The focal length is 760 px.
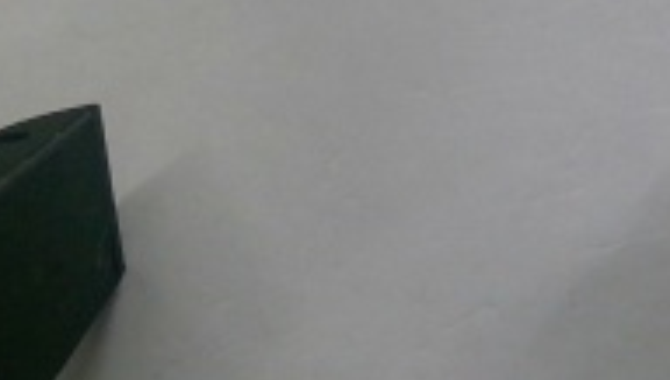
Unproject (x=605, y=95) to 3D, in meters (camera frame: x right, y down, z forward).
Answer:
(0.039, -0.014, 0.105)

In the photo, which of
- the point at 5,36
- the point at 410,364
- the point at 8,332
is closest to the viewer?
the point at 8,332

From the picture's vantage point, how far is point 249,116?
0.355 feet

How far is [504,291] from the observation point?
96 millimetres

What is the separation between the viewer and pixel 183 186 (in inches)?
4.12

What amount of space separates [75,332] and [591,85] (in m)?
0.075

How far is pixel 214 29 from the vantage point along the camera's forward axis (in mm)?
114

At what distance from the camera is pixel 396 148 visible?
4.12 inches

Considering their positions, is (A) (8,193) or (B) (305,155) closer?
(A) (8,193)

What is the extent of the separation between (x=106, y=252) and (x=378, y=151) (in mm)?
37

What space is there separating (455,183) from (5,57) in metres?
0.068

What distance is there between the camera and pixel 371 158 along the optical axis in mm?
104

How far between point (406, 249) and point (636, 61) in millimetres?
45

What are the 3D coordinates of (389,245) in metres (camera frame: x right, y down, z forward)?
(0.007, 0.007, 0.099)

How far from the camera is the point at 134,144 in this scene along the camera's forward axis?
10.8 centimetres

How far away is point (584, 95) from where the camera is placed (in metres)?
0.106

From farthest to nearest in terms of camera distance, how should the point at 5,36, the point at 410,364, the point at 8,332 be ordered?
the point at 5,36
the point at 410,364
the point at 8,332

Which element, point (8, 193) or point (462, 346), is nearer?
point (8, 193)

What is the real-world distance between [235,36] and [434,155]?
3.5cm

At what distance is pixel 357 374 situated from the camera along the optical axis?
0.305ft

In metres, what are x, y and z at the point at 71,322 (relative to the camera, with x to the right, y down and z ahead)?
(-0.027, 0.014, 0.083)

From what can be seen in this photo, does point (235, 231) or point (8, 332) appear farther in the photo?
point (235, 231)
